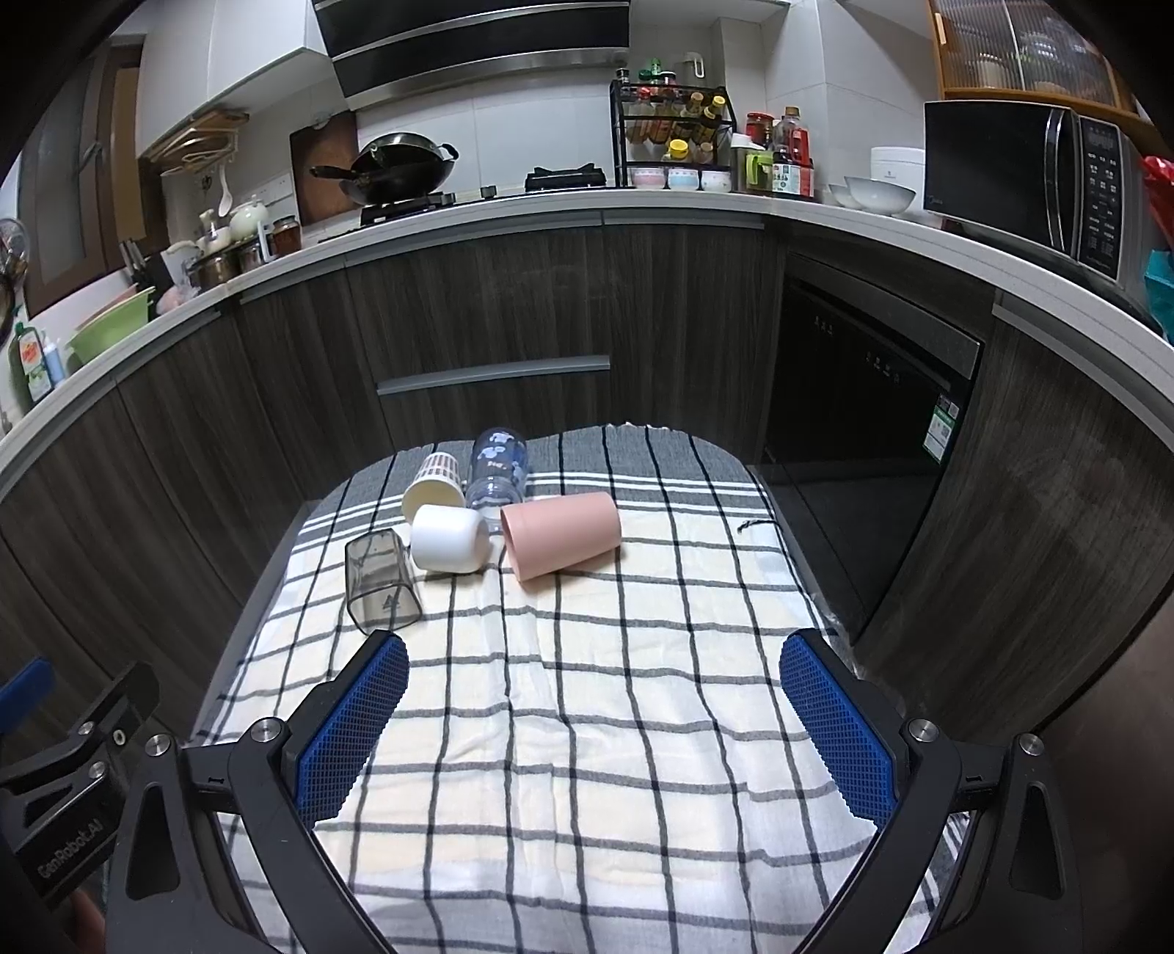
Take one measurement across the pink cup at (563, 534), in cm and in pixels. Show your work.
True span: about 6.7 cm
Edges: (551, 497), (573, 564)
Apparent span = sqrt((573 - 551)^2 + (564 - 497)^2) = 71 px
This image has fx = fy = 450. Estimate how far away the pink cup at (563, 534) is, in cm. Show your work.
Depth = focal length * true span / apparent span = 450 * 6.7 / 71 = 42.5 cm
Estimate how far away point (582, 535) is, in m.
0.423
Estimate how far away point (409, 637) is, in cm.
38.9
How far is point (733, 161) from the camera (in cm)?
97.6
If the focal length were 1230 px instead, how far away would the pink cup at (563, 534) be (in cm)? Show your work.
Depth = focal length * true span / apparent span = 1230 * 6.7 / 71 = 116.1 cm
